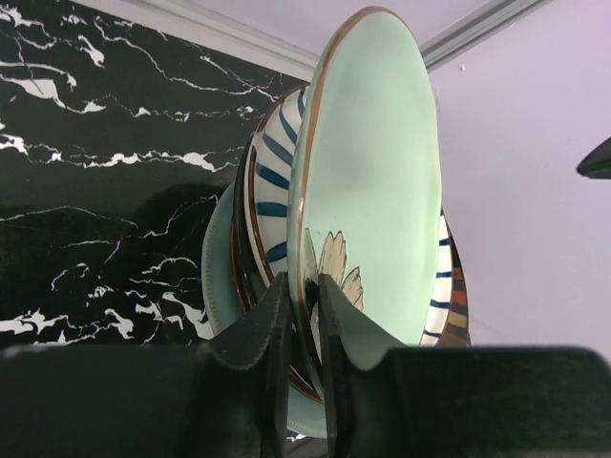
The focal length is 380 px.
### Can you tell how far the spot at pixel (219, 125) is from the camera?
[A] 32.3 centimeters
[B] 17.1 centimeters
[A] 32.3 centimeters

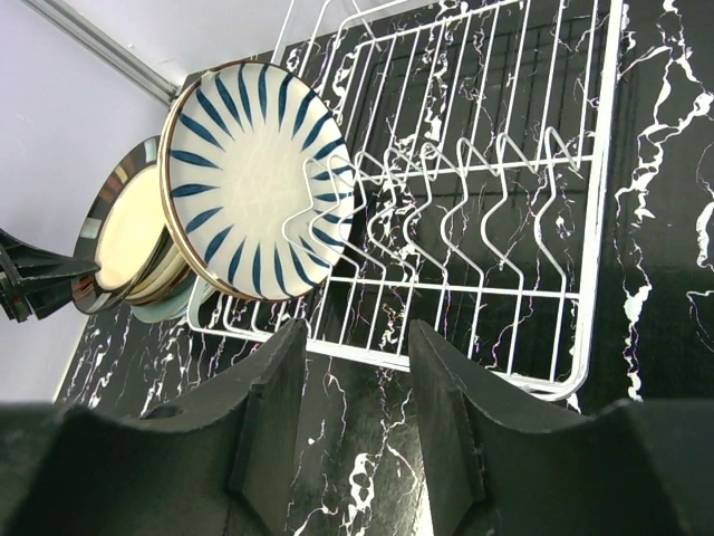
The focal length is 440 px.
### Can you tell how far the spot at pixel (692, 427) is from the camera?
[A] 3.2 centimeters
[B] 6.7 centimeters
[A] 3.2 centimeters

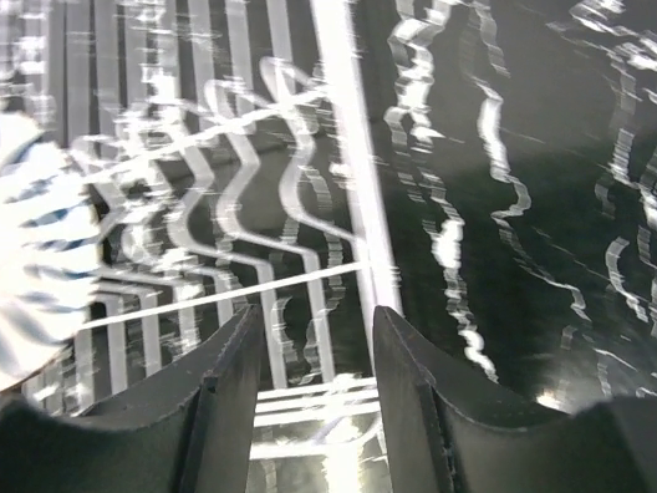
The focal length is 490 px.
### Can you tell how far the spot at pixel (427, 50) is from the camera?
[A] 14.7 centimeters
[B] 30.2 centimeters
[B] 30.2 centimeters

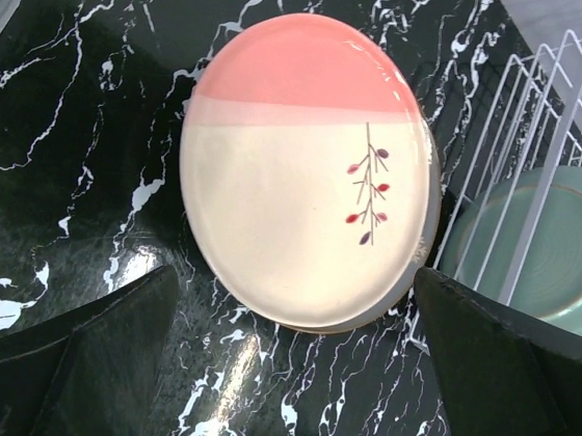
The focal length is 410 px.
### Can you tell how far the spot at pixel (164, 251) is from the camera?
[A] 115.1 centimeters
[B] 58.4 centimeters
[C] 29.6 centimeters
[C] 29.6 centimeters

